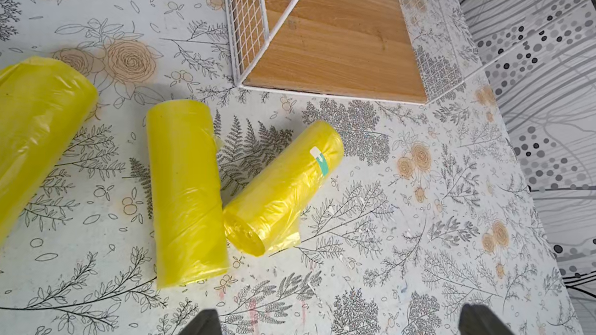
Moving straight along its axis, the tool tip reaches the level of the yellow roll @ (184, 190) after 0.14 m.
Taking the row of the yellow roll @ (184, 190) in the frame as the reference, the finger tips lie below it.
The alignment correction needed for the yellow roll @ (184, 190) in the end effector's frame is 0.11 m left and 0.06 m down.
